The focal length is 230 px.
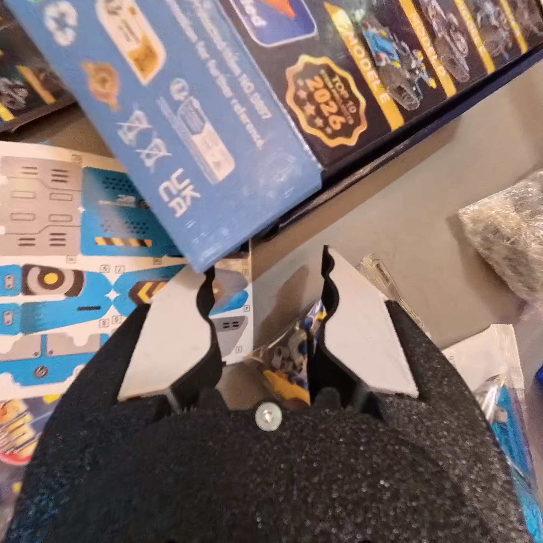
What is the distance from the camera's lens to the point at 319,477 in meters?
0.043

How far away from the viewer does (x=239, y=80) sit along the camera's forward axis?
75 mm

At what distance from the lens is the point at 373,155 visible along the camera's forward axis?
0.105m

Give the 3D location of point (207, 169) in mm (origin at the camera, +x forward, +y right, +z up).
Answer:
(78, -22, 35)

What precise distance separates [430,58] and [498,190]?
6.72 inches

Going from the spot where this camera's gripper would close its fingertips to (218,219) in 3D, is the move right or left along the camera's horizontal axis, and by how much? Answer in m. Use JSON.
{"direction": "left", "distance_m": 0.017}

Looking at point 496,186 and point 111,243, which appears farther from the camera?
point 496,186

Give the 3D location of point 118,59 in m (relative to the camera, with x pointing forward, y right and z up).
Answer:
(0.076, -0.051, 0.070)

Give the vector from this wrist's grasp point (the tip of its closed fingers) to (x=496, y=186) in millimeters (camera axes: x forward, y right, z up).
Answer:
(56, 207, 63)

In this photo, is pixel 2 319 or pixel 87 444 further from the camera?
pixel 2 319

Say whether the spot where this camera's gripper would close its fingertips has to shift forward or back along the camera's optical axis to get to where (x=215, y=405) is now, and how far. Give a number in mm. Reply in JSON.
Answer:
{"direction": "back", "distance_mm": 96}

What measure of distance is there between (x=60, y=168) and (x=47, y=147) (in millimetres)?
13

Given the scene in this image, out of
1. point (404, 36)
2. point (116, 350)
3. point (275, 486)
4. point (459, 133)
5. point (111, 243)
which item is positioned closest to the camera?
point (275, 486)

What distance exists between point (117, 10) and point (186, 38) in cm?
2.4

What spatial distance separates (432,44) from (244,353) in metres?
0.196

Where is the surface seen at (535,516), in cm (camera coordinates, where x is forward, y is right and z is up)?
(16.5, 19.1, -17.7)

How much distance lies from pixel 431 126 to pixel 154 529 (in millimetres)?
179

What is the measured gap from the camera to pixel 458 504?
0.040 m

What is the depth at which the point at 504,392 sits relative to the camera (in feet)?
0.615

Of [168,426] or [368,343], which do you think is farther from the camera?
[368,343]

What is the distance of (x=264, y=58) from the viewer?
82 millimetres

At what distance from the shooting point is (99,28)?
7.5 cm

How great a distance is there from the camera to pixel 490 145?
0.683ft

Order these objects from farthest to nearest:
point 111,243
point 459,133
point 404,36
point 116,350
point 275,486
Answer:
point 459,133, point 111,243, point 404,36, point 116,350, point 275,486

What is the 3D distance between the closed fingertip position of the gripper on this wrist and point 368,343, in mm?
94

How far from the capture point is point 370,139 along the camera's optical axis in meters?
0.092

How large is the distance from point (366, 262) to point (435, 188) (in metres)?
0.093
